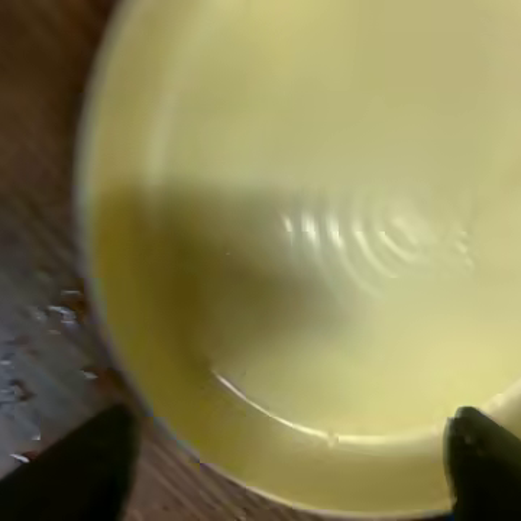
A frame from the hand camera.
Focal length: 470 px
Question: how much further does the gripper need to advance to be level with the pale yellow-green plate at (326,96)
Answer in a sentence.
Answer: The remaining forward travel before the fingers are even with the pale yellow-green plate at (326,96) is 6.1 centimeters.

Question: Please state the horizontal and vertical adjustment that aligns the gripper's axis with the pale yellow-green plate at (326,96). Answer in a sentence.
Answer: The alignment correction needed for the pale yellow-green plate at (326,96) in the gripper's frame is 0.9 centimeters to the right and 5.7 centimeters up.

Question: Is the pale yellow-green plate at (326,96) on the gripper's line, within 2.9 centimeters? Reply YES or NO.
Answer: NO.

